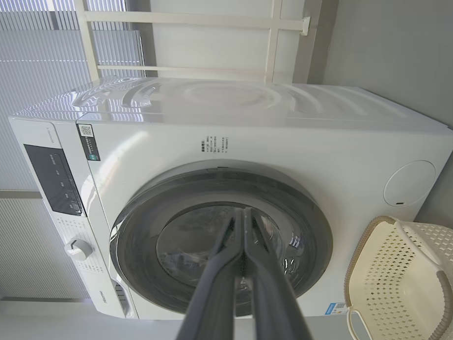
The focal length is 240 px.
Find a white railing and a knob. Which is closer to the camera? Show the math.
White railing: pixel (274, 22), depth ≈ 100.2 cm
Knob: pixel (77, 248), depth ≈ 48.4 cm
Depths: 48.4 < 100.2
Closer to the camera: knob
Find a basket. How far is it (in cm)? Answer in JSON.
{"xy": [426, 293], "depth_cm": 51.8}
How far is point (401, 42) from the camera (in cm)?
58.2
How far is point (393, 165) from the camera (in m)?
0.443
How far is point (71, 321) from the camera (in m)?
1.589
